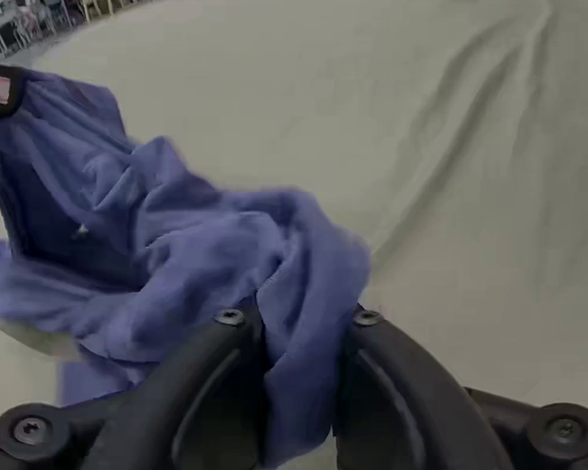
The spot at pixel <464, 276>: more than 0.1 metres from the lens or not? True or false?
True
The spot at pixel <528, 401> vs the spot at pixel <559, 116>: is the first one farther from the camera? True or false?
False
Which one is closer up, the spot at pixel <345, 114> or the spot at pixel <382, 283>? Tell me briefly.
Going with the spot at pixel <382, 283>.
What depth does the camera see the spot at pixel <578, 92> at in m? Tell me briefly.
0.283 metres, roughly.
